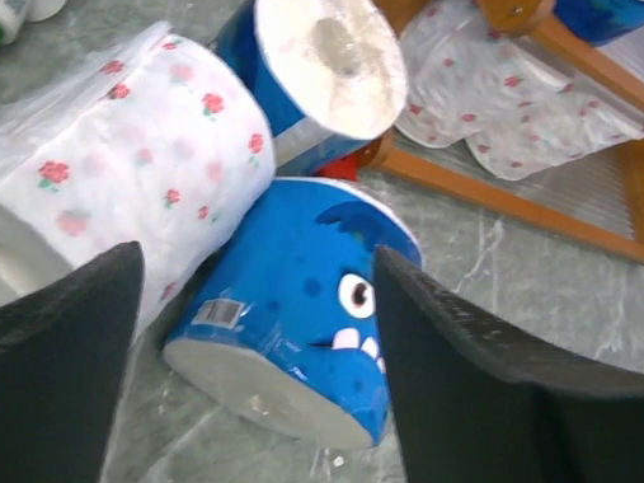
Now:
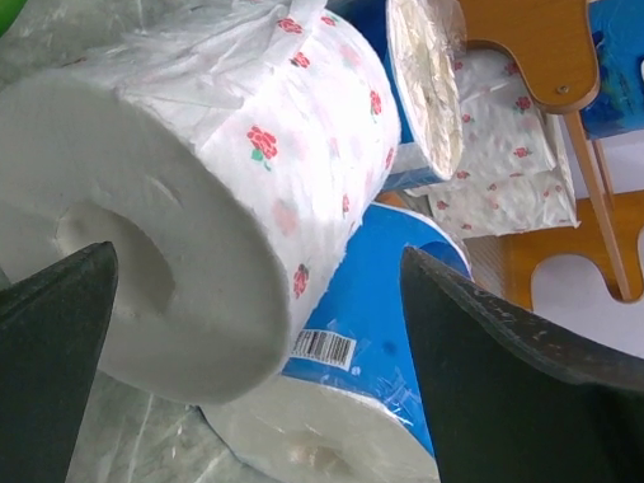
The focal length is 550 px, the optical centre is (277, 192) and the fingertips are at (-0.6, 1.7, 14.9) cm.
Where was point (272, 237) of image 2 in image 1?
[53, 239]
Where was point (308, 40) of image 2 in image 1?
[134, 72]
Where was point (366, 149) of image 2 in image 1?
[200, 146]
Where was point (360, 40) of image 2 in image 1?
[199, 53]
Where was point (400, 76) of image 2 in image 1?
[278, 64]
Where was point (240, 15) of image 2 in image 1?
[87, 67]
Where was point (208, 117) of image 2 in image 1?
[5, 165]
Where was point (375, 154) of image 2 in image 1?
[217, 147]
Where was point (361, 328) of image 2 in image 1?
[250, 292]
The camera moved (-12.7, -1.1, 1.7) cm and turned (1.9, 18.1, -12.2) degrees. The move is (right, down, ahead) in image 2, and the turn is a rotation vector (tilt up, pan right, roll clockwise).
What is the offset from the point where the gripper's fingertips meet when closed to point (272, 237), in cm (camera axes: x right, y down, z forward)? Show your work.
Match in image 1: (53, 239)
Lens distortion: small
With the camera's turn undone = (53, 239) rotated by (-1.9, -18.1, 12.2) degrees = (-197, 189)
Disparity in x = -197 − 272 = -469 px
Pixels from centre = -197 − 277 = -474 px
Depth = (focal length × move right − pixels from centre × move ahead) / disparity = (550 × (-12.7) − (-474) × 1.7) / (-469) = (-6985 − (-805.8)) / (-469) = -6179.2 / (-469) = 13.2 cm
Right of the camera = (x − centre x) × depth / focal length = (272 − 277) × 13.2 / 550 = -0.1 cm
Down from the camera = (y − centre y) × depth / focal length = (237 − 192) × 13.2 / 550 = 1.1 cm
Offset = (right, down, depth) − fingertips = (-0.1, 1.1, 13.2) − (-0.6, 1.7, 14.9) = (0.5, -0.6, -1.7) cm
Would the fingertips close on that exact spot? maybe
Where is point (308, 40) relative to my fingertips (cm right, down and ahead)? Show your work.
Match in image 1: (134, 72)
Lens distortion: small
With the camera's turn undone = (134, 72) rotated by (-1.9, -18.1, 12.2) degrees = (-39, 25)
Disparity in x = -39 − 308 = -347 px
Pixels from centre = -39 − 277 = -316 px
Depth = (focal length × move right − pixels from centre × move ahead) / disparity = (550 × (-12.7) − (-316) × 1.7) / (-347) = (-6985 − (-537.2)) / (-347) = -6447.8 / (-347) = 18.6 cm
Right of the camera = (x − centre x) × depth / focal length = (308 − 277) × 18.6 / 550 = 1.0 cm
Down from the camera = (y − centre y) × depth / focal length = (40 − 192) × 18.6 / 550 = -5.1 cm
Offset = (right, down, depth) − fingertips = (1.0, -5.1, 18.6) − (-0.6, 1.7, 14.9) = (1.6, -6.8, 3.7) cm
Would the fingertips close on that exact spot? no
